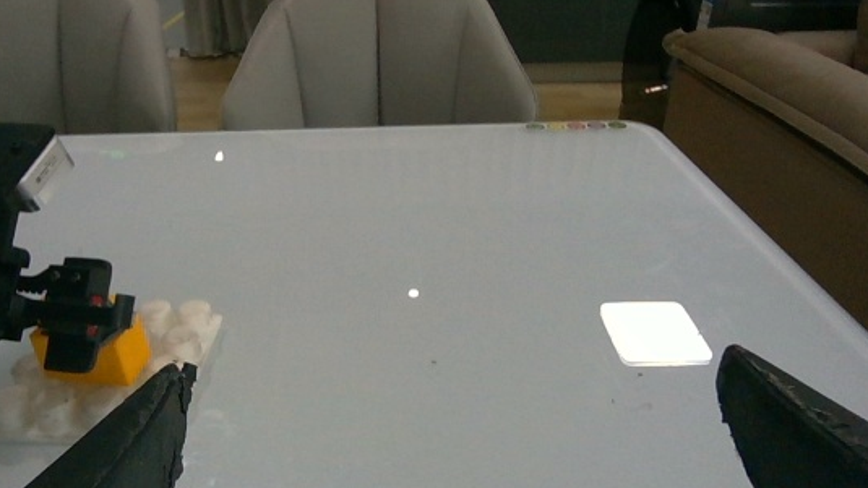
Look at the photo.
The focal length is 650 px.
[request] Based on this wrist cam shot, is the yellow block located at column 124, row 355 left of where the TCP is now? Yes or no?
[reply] Yes.
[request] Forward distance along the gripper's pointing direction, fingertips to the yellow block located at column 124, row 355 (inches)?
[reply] Still 9.7in.
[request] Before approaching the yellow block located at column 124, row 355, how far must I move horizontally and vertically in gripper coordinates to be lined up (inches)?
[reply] Move the gripper 6.8in left and 8.5in down.
